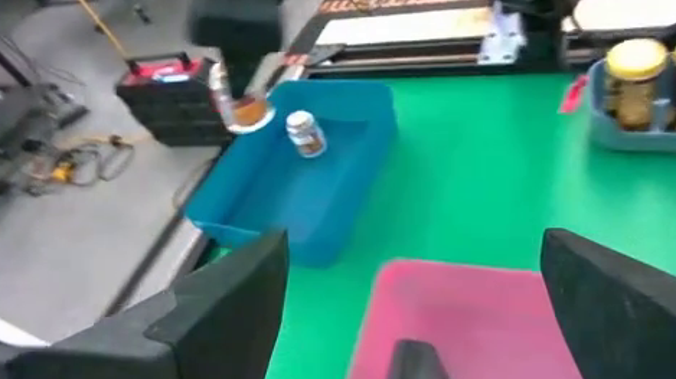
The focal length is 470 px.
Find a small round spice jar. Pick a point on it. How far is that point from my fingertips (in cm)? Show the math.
Where the fingertips would meet: at (418, 247), depth ≈ 11.0 cm
Small round spice jar: at (637, 58), depth ≈ 45.2 cm
Ahead = object depth − fingertip depth = 45.2 − 11.0 = 34.2 cm
Right of the fingertips ≈ 24.6 cm
Down from the fingertips ≈ -12.4 cm
Distance = √(ahead² + right² + down²) = √(34.2² + 24.6² + (-12.4)²) = 43.9 cm
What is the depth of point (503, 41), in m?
0.68
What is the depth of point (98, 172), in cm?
237.2
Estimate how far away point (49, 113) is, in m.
2.93
